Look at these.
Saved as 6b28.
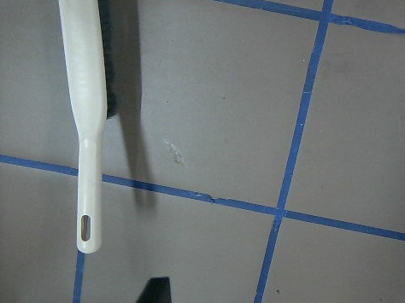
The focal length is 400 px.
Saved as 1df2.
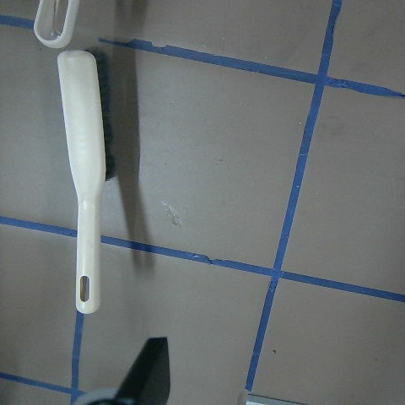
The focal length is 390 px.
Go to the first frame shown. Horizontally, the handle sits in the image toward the left.
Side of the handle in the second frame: left.
